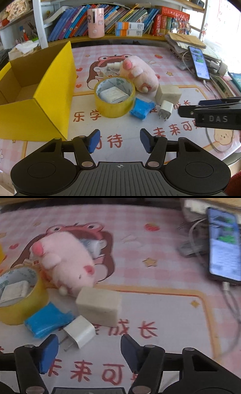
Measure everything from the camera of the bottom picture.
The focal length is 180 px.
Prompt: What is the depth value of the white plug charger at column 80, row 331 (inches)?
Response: about 8.0 inches

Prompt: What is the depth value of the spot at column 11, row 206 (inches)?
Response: about 22.4 inches

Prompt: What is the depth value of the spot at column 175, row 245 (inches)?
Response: about 14.4 inches

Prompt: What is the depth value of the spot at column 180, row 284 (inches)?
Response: about 11.5 inches

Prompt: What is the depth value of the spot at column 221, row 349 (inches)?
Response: about 8.5 inches

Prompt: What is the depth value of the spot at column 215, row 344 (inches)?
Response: about 8.7 inches

